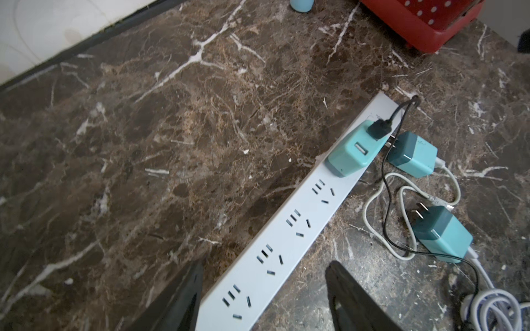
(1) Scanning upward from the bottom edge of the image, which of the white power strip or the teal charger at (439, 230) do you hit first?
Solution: the white power strip
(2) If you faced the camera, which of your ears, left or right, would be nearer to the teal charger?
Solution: left
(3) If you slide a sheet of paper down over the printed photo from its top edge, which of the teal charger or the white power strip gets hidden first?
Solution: the teal charger
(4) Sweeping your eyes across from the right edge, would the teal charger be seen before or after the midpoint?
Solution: before
